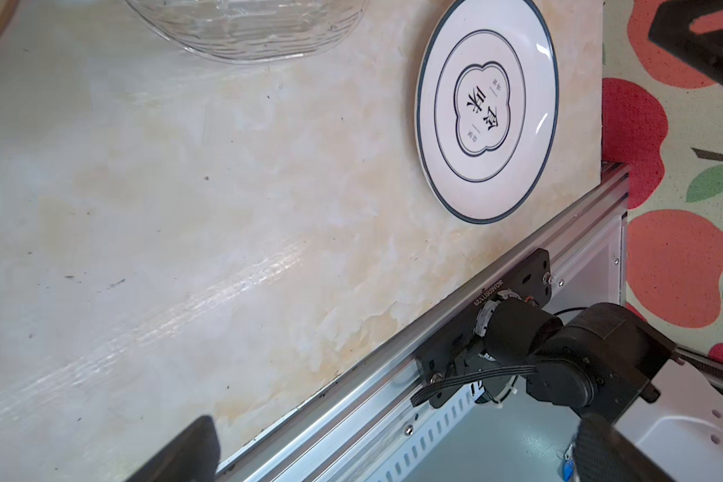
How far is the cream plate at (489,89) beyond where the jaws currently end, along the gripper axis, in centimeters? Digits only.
27.3
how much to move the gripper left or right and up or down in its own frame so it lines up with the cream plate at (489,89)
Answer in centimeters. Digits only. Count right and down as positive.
8.3, -4.0
